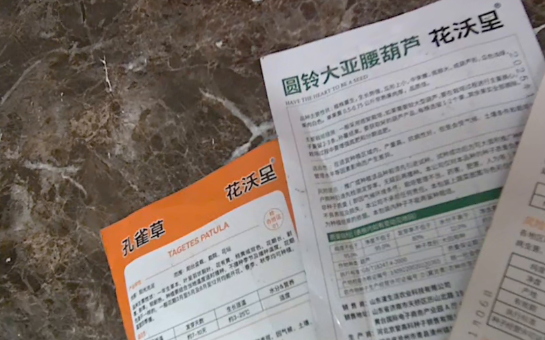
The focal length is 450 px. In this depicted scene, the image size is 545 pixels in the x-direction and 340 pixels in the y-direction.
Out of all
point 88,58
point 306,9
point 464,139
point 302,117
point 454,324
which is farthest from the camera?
point 88,58

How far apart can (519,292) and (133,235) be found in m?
0.175

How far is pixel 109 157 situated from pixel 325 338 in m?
0.159

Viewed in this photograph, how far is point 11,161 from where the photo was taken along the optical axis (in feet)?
0.956

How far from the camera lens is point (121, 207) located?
0.816ft

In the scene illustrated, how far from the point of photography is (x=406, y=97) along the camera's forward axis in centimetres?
20.1

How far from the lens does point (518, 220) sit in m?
0.168

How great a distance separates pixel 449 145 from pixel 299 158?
6.3 cm

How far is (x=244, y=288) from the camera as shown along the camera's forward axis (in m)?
0.197

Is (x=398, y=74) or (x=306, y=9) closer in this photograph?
(x=398, y=74)

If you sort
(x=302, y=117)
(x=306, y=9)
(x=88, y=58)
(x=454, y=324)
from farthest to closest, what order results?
(x=88, y=58)
(x=306, y=9)
(x=302, y=117)
(x=454, y=324)

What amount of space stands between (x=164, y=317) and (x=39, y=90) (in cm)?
18.2

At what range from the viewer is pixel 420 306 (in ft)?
0.573

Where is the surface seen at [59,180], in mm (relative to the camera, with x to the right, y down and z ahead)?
(-131, 7, 271)

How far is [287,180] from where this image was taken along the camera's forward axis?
0.663 ft

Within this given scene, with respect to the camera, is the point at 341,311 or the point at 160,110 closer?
the point at 341,311

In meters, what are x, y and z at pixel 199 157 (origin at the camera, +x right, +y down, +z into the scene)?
(-0.039, -0.005, 0.239)

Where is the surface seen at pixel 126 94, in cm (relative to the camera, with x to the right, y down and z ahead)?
(-8.8, -4.2, 27.1)

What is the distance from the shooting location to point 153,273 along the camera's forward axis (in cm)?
21.7

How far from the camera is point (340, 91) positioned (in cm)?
21.1

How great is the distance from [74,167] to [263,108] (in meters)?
0.124

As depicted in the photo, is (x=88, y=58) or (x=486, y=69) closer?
(x=486, y=69)

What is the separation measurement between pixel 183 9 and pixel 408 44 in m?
0.136
